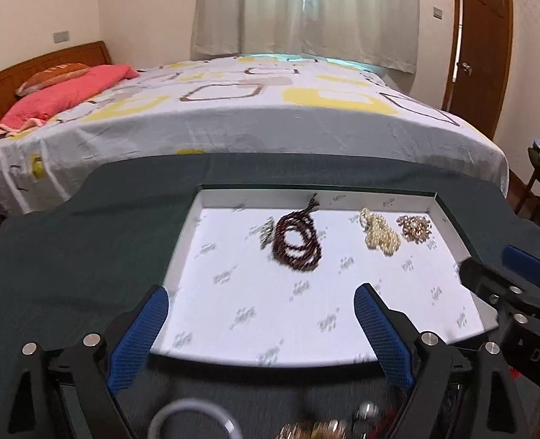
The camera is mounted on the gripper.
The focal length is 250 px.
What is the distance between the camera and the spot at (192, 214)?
27.9 cm
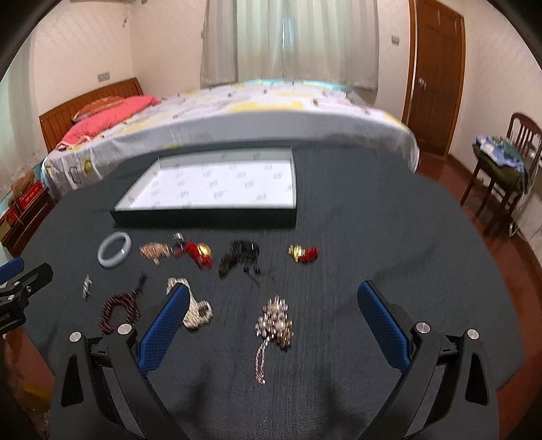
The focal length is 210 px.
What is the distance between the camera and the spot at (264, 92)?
100.0 cm
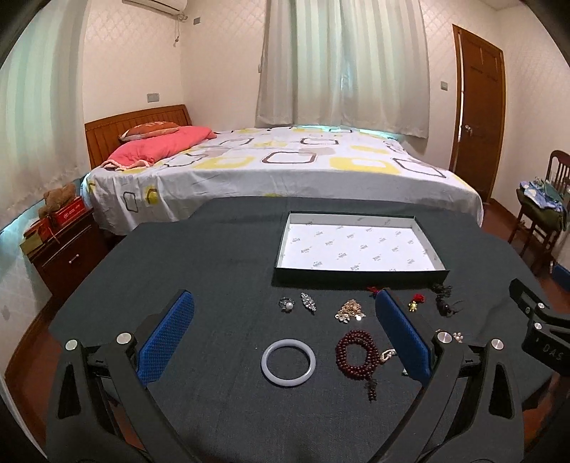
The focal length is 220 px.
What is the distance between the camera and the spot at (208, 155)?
102.9 cm
